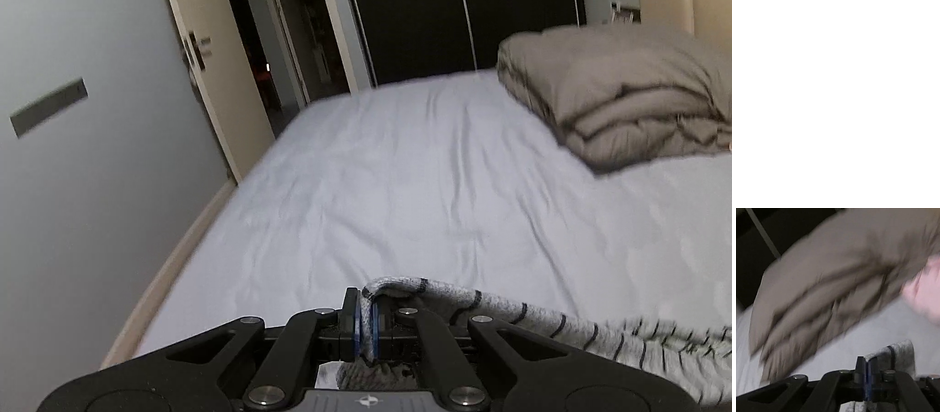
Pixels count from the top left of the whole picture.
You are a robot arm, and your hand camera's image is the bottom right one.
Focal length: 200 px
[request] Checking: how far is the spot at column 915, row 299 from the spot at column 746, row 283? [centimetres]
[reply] ~219.0 centimetres
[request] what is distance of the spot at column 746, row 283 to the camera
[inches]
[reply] ~90.5 inches
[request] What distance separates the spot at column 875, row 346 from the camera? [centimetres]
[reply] ~54.6 centimetres
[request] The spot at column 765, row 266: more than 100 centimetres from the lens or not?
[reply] yes
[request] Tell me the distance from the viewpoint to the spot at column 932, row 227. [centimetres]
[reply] ~66.3 centimetres
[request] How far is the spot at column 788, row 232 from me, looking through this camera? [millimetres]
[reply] ~2212 millimetres
